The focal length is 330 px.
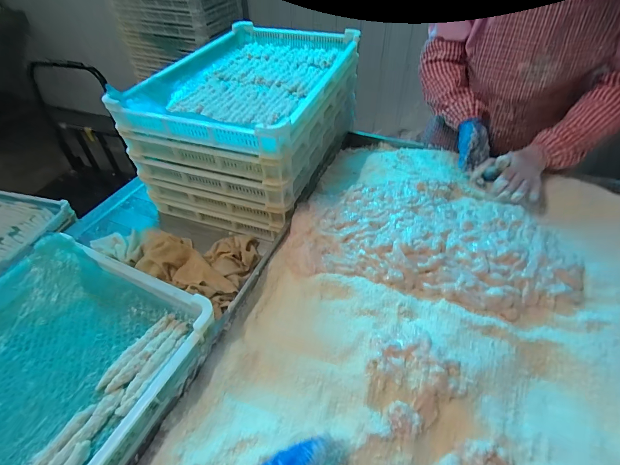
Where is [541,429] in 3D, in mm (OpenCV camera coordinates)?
(299, 254, 427)

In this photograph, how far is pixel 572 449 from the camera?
1.348ft

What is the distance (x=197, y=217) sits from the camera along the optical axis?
84.0 cm

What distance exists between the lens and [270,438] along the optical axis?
437 millimetres

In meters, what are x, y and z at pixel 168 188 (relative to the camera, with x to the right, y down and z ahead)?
(-0.340, -0.107, 0.796)

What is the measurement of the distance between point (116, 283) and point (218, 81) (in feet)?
1.726

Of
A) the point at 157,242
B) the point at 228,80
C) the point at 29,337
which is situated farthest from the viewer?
the point at 228,80

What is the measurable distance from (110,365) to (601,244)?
894 millimetres

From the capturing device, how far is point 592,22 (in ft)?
2.196

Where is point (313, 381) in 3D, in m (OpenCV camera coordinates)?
(0.005, 0.215, 0.477)

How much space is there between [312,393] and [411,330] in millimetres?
168

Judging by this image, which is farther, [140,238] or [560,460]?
[140,238]

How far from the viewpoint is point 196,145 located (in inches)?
26.34

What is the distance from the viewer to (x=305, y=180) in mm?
762

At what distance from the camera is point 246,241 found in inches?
29.60

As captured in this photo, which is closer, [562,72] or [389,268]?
[389,268]

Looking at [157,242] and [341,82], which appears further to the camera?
[341,82]

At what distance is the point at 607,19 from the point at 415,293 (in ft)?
2.266

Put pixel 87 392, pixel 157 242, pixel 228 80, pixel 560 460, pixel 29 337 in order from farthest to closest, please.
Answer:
pixel 228 80 > pixel 157 242 > pixel 29 337 > pixel 87 392 > pixel 560 460

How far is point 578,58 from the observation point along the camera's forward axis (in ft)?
2.365

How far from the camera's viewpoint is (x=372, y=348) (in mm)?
468

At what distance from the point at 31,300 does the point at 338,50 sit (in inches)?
36.83

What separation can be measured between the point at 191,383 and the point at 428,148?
79.5 cm
